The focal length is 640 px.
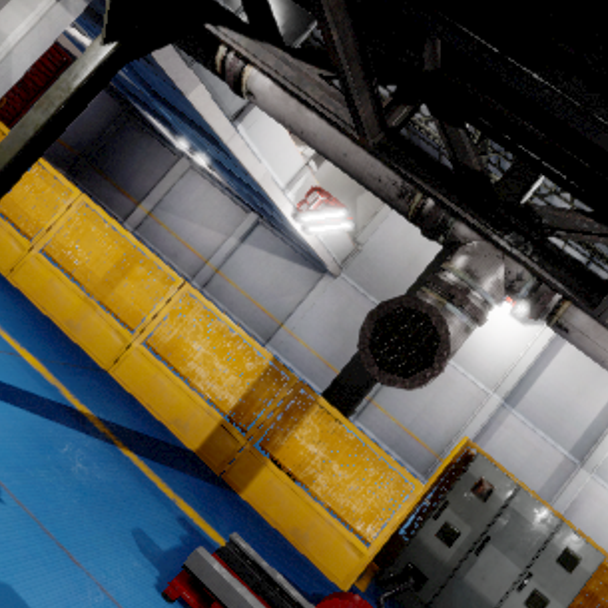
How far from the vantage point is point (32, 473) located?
512 cm

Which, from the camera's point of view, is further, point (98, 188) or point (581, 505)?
point (98, 188)

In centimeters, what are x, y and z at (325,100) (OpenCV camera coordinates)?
(19, -149, 471)

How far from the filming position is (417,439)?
2315 centimetres

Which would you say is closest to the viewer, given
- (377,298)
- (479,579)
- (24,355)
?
(24,355)

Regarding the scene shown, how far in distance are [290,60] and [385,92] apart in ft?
55.2

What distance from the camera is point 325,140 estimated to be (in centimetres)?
485

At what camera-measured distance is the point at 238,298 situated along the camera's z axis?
86.4 ft

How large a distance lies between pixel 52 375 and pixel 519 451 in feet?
61.6

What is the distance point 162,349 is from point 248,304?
17677mm

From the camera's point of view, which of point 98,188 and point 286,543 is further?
point 98,188

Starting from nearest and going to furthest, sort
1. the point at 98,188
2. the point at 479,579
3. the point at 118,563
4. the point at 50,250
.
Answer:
the point at 118,563 → the point at 479,579 → the point at 50,250 → the point at 98,188

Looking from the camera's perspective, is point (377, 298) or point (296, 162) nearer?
point (296, 162)

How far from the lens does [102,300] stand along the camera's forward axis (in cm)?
885

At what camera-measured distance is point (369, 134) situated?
4.36 meters

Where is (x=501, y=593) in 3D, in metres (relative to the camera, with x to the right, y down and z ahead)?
(2.60, 3.77, 7.98)

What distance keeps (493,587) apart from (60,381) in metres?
5.81

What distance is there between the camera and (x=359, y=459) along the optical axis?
24.8ft

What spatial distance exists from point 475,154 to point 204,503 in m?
4.57

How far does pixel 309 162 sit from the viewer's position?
17482mm

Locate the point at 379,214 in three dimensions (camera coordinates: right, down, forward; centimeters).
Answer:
(316, -359, 2529)

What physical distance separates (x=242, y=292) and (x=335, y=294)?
153 inches

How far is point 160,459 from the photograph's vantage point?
713 centimetres
